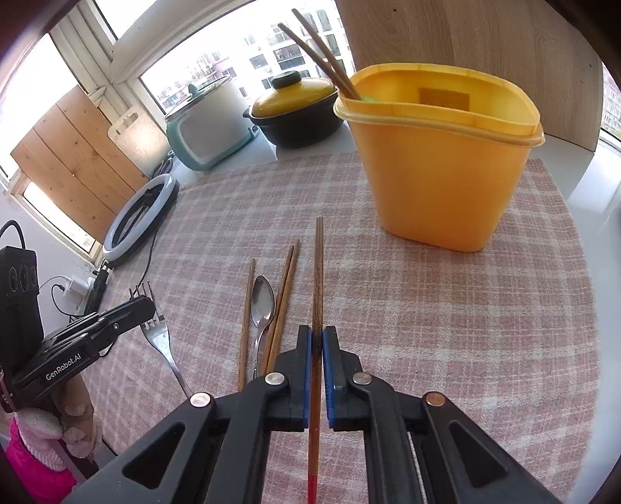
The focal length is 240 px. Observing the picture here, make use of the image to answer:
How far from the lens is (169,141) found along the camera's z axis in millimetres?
338

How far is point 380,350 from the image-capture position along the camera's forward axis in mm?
180

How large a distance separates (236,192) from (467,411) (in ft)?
1.306

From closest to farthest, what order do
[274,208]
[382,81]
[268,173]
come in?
[382,81]
[274,208]
[268,173]

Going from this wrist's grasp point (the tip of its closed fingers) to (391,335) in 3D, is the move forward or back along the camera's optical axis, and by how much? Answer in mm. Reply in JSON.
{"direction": "forward", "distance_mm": 54}

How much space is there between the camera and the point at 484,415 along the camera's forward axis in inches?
4.82

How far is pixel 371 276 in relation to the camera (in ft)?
0.702

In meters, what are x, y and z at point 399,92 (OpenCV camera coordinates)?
(0.080, -0.164, 0.165)

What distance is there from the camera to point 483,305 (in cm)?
16.5

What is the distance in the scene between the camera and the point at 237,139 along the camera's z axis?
16.40 inches

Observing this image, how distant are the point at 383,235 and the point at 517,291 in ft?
0.482

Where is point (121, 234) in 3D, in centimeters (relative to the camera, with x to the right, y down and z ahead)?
(-49.4, -9.1, 46.6)

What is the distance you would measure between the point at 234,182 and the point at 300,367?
1.182ft

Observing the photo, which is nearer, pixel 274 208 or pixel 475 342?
pixel 475 342

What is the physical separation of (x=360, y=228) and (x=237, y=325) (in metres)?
0.162

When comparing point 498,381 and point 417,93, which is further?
point 417,93

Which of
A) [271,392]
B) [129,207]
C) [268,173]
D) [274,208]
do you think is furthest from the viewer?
[129,207]

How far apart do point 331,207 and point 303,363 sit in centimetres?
21.2

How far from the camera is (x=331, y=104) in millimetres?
292

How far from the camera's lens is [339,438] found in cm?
15.3

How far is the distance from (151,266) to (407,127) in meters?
0.408

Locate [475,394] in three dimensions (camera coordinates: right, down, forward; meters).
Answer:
(0.127, 0.097, 0.135)

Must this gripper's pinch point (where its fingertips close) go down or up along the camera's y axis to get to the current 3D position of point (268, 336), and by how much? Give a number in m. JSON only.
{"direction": "down", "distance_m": 0.025}

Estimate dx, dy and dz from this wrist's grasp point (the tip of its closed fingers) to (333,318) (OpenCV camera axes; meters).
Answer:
(0.017, 0.006, 0.077)

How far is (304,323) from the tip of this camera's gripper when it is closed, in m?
0.085

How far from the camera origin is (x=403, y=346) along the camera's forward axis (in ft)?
0.575

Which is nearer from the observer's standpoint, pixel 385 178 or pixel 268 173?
pixel 385 178
